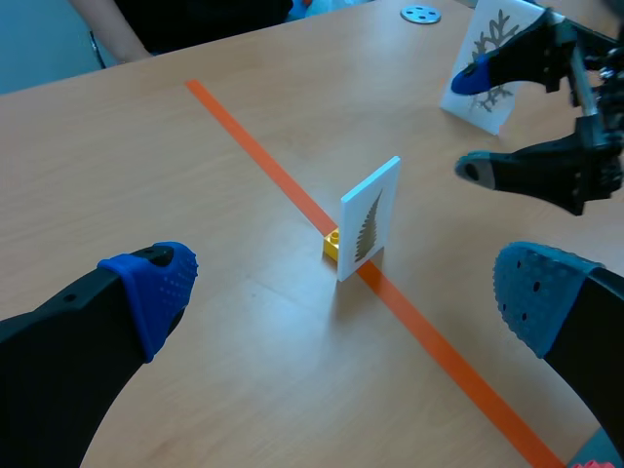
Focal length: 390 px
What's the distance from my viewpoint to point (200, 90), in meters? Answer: 0.516 meters.
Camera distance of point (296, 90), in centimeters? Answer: 52.7 centimeters.
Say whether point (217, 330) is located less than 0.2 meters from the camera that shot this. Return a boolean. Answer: False
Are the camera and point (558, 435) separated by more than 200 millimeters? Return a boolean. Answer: True
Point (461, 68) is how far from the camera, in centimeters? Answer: 48.4 centimeters.
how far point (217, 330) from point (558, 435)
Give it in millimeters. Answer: 269 millimeters.
